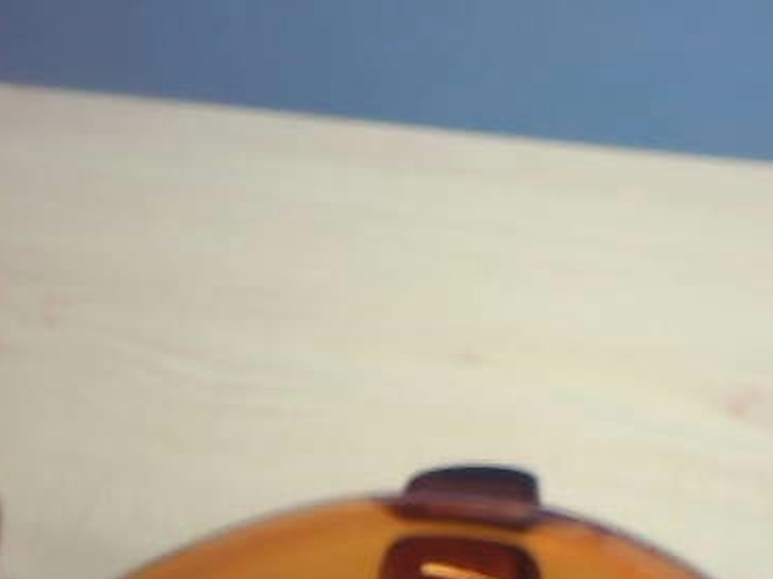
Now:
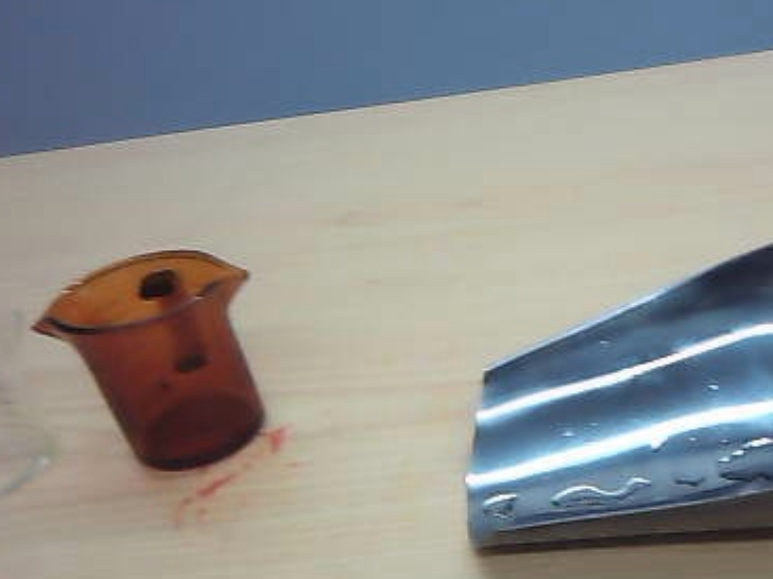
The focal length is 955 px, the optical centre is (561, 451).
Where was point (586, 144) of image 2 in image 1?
out of view
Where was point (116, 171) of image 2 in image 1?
[386, 200]
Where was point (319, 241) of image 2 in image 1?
[683, 449]
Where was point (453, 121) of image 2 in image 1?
out of view
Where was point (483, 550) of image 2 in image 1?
out of view
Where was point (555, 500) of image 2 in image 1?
out of view
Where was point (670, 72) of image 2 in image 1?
out of view
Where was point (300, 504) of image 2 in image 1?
out of view
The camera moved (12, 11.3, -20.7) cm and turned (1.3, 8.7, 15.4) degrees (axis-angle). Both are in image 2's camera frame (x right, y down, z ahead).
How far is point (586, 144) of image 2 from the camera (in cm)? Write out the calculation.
Match in image 1: out of view, so can't triangulate
Depth ≈ 56.2 cm
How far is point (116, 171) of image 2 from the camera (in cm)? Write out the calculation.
Match in image 1: (386, 200)
Lens distortion: small
With the camera's turn undone = (386, 200) rotated by (-1.3, -8.7, -15.4) degrees = (172, 289)
Parallax in y = 289 - 171 = 118 px
Pixels from centre = 289 - 451 = -162 px
Depth = (focal length · move down - pixels from centre · move ahead) / parallax = (955 · 11.3 - (-162) · (-20.7)) / 118 = (10791.5 - 3353.4) / 118 = 7438.1 / 118 = 63.0 cm
